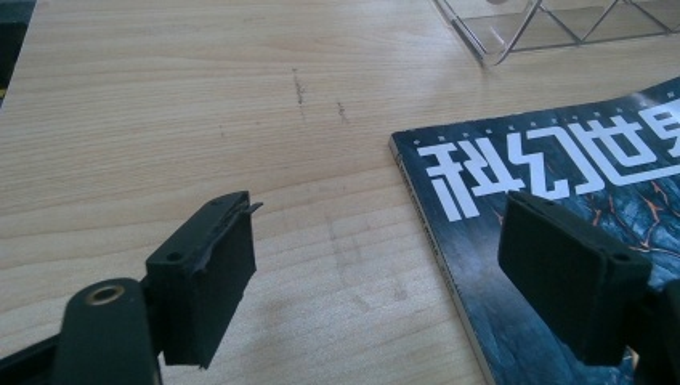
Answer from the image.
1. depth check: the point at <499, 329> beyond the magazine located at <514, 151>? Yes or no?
no
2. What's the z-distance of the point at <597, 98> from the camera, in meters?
around 0.212 m
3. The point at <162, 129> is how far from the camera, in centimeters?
around 17.7 cm
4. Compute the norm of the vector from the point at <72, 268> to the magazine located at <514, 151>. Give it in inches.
around 8.0 in
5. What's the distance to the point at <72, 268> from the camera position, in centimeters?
around 13.8 cm
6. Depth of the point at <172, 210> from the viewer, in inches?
around 6.0 in
